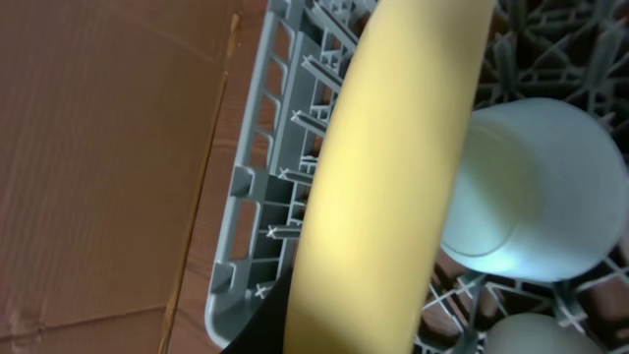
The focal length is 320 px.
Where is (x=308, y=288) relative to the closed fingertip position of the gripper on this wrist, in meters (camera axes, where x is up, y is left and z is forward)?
(0.012, 0.001, -0.033)

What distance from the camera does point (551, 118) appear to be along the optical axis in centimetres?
17.4

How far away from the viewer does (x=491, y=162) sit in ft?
0.587

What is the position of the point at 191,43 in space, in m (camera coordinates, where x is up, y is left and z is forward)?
(0.192, 0.180, 0.455)

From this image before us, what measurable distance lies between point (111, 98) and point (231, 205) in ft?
0.721

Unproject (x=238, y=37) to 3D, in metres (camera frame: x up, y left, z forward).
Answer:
(0.222, 0.125, 0.506)

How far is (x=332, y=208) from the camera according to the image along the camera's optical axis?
0.062 metres

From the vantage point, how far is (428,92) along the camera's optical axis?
0.197 ft

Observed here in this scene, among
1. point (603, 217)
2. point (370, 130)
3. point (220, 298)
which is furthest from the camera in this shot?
point (220, 298)

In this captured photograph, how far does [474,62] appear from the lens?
0.062 metres

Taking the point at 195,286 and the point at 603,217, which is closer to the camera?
the point at 603,217

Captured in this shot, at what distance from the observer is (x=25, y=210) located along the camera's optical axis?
33.2cm

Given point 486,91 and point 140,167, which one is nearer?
point 486,91

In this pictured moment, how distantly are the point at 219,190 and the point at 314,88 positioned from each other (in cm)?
21.1

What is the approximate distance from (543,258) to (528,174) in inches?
1.93

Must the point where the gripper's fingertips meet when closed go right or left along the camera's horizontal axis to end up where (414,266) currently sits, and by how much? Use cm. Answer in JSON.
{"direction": "right", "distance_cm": 1.9}

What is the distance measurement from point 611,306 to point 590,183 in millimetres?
117

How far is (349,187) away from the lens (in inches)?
2.40

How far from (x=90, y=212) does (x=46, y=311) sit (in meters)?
0.117

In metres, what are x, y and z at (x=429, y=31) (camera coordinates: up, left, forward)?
(0.028, -0.022, 0.061)

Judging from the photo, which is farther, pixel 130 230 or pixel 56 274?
pixel 130 230

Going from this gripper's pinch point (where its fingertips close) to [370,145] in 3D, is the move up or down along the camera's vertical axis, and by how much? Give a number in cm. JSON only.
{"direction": "up", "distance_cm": 4.0}

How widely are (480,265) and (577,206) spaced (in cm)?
6.1

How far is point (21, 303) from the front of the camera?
34.2 centimetres

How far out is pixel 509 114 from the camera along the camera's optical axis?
7.27 inches

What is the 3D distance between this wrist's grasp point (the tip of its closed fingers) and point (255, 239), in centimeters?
24.7

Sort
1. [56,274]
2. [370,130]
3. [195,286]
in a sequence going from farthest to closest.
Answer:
[195,286]
[56,274]
[370,130]
